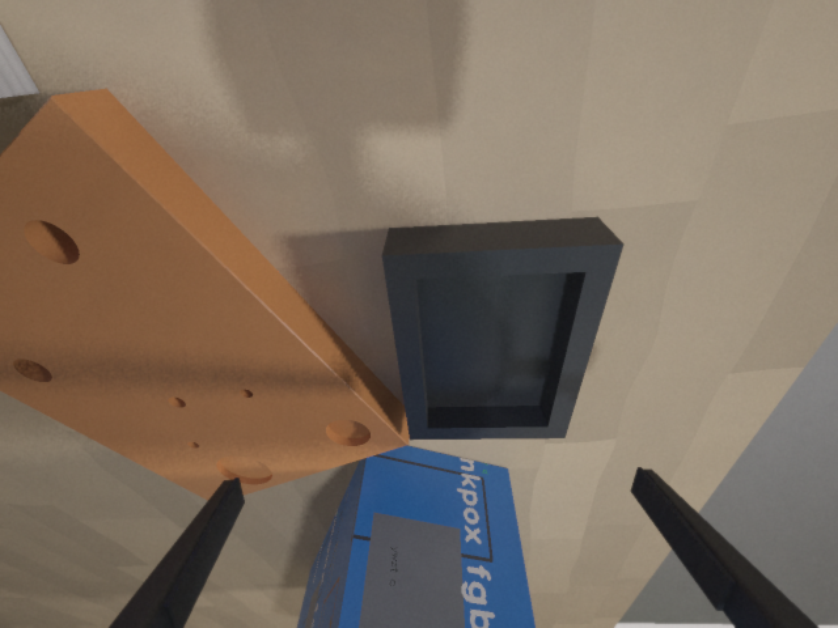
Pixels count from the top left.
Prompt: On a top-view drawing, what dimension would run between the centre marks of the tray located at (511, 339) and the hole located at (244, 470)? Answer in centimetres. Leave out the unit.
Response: 14.7

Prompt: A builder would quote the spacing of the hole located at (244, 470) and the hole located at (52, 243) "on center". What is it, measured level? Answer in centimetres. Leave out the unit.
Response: 13.3

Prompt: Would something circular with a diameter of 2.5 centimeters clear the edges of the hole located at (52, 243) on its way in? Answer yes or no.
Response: No.

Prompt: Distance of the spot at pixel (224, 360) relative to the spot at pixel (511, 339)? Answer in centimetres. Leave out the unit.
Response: 11.2

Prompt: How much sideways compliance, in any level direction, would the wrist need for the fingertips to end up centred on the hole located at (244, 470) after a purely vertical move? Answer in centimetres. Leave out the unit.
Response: 12.9

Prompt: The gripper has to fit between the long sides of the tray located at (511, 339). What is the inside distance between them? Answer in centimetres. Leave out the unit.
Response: 5.2

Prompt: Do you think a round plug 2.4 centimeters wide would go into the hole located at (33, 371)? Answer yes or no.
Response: No.

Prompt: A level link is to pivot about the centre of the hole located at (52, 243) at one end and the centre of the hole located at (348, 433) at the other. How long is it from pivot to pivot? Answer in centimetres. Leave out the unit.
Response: 12.4

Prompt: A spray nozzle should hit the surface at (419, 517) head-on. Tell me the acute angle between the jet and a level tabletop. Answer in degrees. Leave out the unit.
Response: 0

